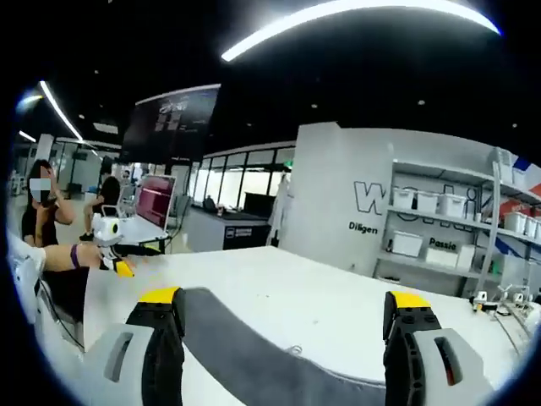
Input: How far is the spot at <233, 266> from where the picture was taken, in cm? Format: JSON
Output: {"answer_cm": 102.9}
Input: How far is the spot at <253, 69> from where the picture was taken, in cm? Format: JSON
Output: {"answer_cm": 165.1}
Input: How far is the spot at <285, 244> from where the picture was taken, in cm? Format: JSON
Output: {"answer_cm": 297.1}
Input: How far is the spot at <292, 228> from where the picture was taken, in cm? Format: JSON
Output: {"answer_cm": 293.9}
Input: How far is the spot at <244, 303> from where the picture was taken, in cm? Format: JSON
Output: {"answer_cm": 63.8}
